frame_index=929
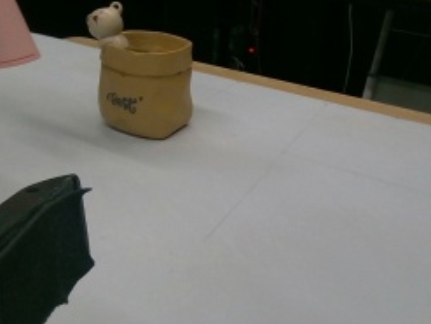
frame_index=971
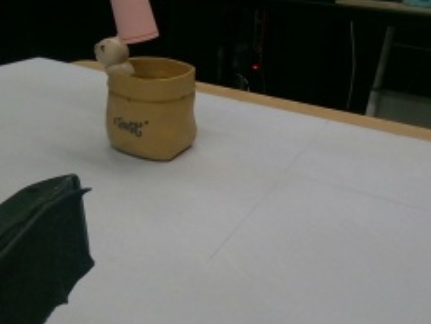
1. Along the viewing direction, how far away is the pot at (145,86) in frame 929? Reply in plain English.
It's roughly 307 millimeters from the lens.
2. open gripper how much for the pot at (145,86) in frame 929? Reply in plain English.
Probably around 75 millimeters.
